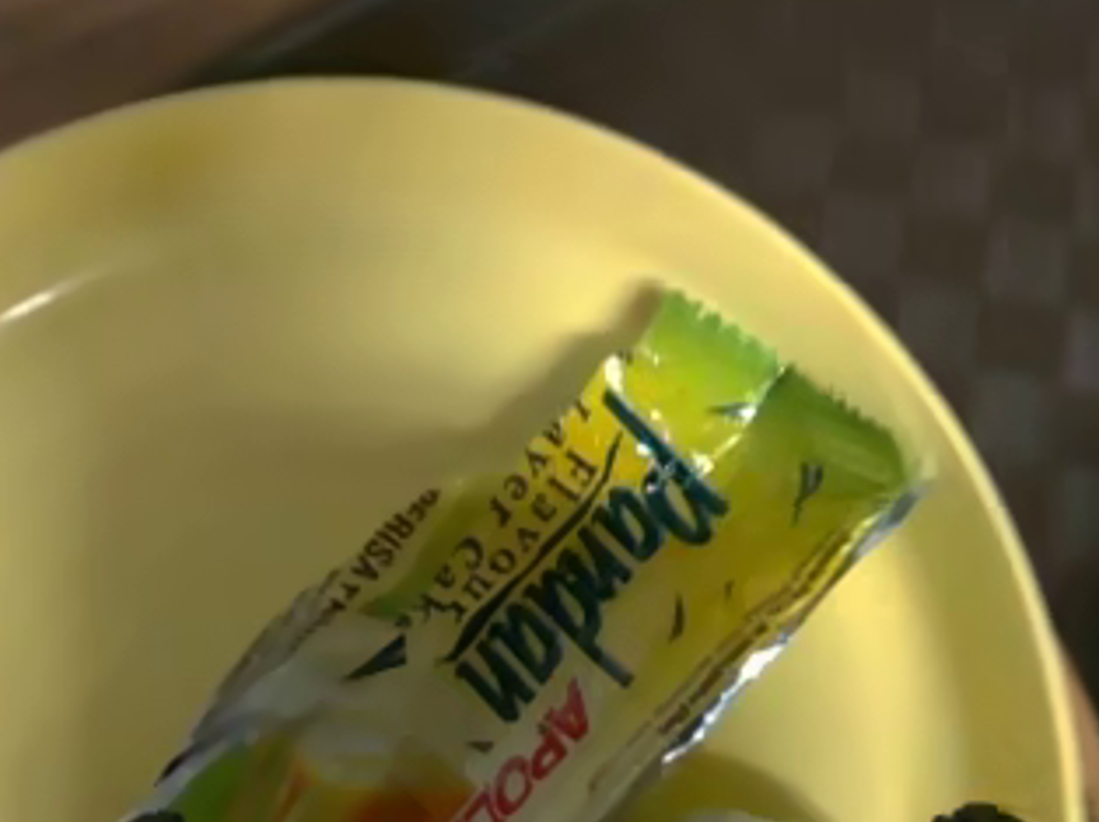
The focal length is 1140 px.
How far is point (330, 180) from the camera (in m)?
0.16
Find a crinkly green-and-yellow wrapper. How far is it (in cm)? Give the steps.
Position in the image: (554, 610)
Endpoints: (329, 576), (601, 817)
Size in the image = sqrt((601 - 329)**2 + (817 - 576)**2) = 363 px
True size ~ 4.5 cm
Distance from the camera = focal length * true size / size in the image = 1140 * 4.5 / 363 = 14.1 cm
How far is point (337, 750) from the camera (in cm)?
13.5
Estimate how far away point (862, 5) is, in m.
0.19
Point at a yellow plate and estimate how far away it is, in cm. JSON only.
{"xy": [85, 407], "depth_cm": 16.3}
